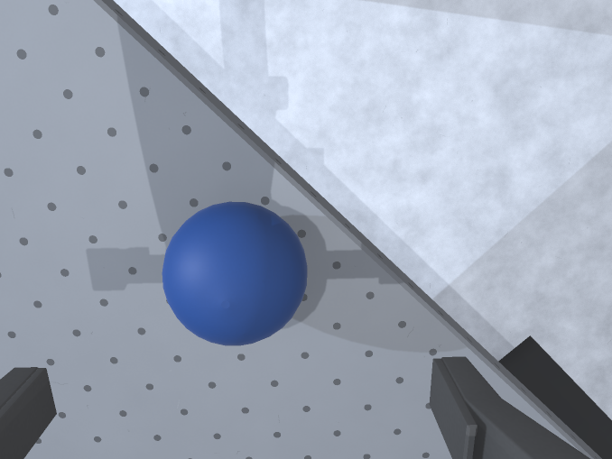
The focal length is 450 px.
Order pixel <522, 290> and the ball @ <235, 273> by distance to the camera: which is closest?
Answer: The ball @ <235, 273>.
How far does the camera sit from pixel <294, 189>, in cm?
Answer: ~20.1 cm.
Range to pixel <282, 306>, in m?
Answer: ~0.163 m.
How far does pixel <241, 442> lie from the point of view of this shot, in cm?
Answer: ~24.1 cm.
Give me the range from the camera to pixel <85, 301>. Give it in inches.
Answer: ~8.5 in.
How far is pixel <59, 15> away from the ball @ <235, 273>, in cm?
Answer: ~12.9 cm.
